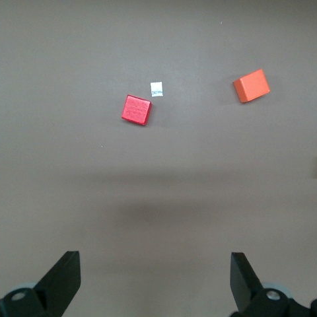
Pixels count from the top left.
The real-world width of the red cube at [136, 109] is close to 53mm.
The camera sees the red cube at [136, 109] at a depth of 518mm.
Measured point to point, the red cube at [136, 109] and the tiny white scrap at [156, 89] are 74mm apart.
